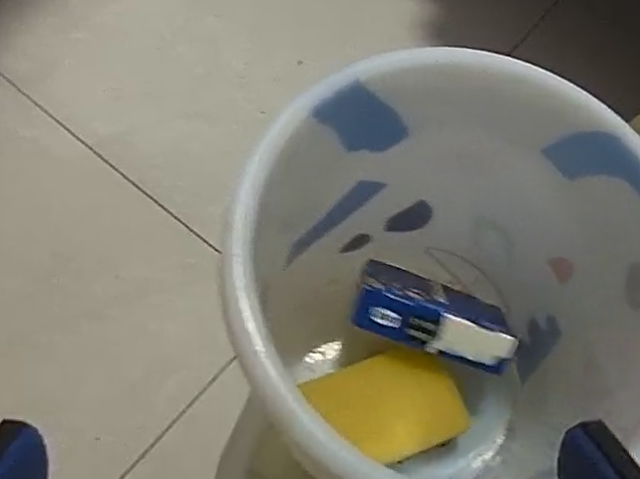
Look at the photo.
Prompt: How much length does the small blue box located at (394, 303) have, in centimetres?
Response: 9cm

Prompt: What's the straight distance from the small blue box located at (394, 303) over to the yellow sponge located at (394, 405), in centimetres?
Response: 6cm

